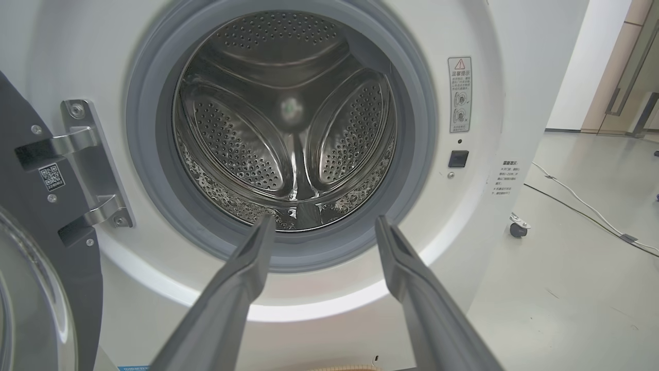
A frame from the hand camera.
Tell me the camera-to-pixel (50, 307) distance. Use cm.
12.5

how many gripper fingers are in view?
Two.

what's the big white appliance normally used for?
It's used for washing clothes and other laundry.

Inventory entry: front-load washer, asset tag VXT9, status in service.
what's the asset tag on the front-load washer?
VXT9

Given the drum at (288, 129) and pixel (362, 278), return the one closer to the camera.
pixel (362, 278)

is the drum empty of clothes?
Yes, no clothes in it.

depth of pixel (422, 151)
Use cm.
27.5

